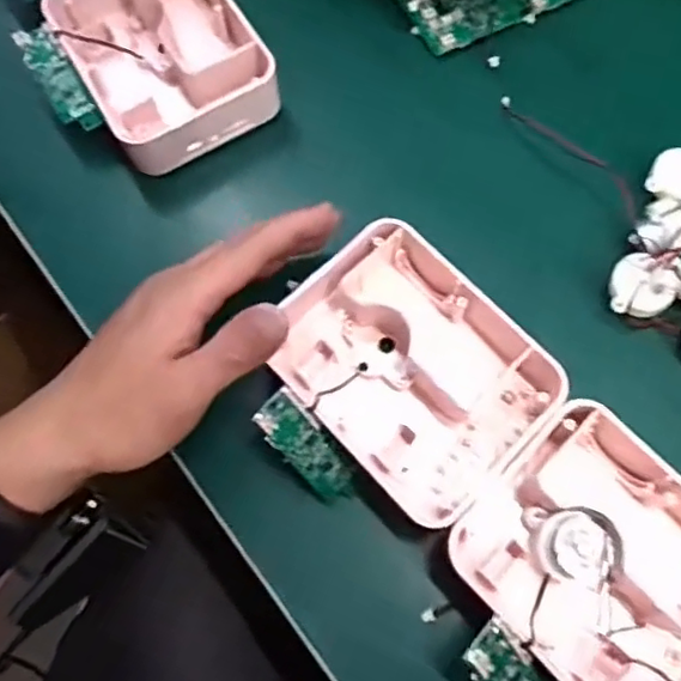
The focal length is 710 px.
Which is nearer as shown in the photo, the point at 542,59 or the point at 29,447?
the point at 29,447

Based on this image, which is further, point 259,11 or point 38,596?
point 259,11

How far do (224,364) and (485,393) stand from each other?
14.2 cm

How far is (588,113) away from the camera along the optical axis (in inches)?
18.97

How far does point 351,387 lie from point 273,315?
0.094 meters

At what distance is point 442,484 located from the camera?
1.184 feet

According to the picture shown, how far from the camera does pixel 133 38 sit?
434 millimetres

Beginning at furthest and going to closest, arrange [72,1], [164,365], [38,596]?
[72,1], [38,596], [164,365]

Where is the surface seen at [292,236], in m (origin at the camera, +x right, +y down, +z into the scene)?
(-0.022, -0.052, 0.340)

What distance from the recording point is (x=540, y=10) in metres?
0.432

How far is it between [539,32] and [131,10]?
0.264 metres

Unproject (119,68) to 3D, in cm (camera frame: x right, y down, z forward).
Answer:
(-13.2, -16.4, 41.5)

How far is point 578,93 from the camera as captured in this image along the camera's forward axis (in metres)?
0.473

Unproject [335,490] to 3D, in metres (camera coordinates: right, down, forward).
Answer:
(-0.001, 0.069, 0.356)

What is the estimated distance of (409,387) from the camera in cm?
37.0

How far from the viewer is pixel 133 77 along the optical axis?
422mm

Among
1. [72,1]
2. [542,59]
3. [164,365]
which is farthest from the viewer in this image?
[542,59]

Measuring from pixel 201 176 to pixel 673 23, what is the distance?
345mm

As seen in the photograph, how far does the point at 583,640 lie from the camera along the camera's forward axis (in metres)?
0.334

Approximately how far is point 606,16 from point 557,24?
4.1 cm

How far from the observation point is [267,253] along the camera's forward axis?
13.19 inches

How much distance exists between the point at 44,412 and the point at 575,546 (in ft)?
0.769
